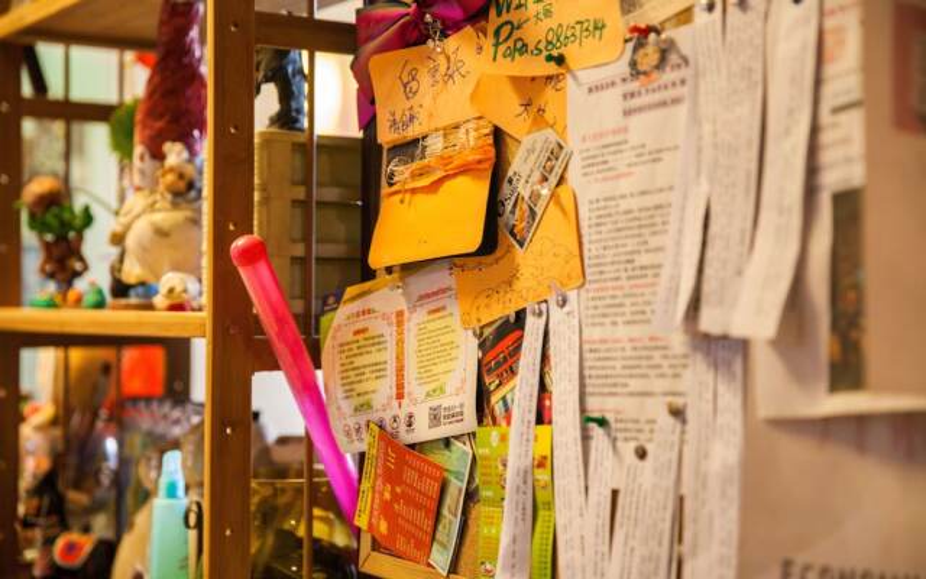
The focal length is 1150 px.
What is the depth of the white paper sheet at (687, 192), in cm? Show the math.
Opposite edges: (696, 66), (661, 329)
Real size ≈ 17.5 cm
Size in pixels = √((696 - 661)² + (329 - 66)²) = 265 px
Distance from the camera = focal length × real size / size in pixels = 1150 × 17.5 / 265 = 75.9 cm
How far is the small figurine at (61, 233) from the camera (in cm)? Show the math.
Opposite edges: (37, 175), (71, 287)
Real size ≈ 16.9 cm
Size in pixels = √((71 - 37)² + (287 - 175)²) = 117 px
Distance from the camera = focal length × real size / size in pixels = 1150 × 16.9 / 117 = 166.1 cm
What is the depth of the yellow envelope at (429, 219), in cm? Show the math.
Opposite edges: (369, 265), (490, 170)
Real size ≈ 13.3 cm
Size in pixels = √((490 - 369)² + (265 - 170)²) = 154 px
Distance from the camera = focal length × real size / size in pixels = 1150 × 13.3 / 154 = 99.3 cm
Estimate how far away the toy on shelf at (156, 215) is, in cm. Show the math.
Opposite edges: (172, 141), (178, 273)
Real size ≈ 15.7 cm
Size in pixels = √((178 - 172)² + (273 - 141)²) = 132 px
Distance from the camera = focal length × real size / size in pixels = 1150 × 15.7 / 132 = 136.8 cm
